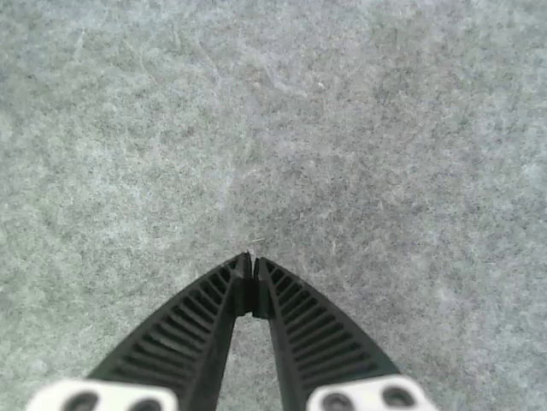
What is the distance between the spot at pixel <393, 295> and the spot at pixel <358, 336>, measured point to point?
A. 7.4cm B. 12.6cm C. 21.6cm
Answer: A
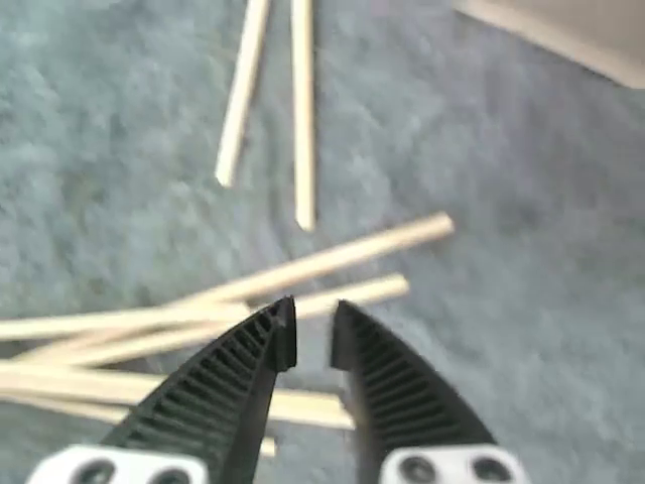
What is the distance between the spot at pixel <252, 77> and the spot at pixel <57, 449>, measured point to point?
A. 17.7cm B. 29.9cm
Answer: A
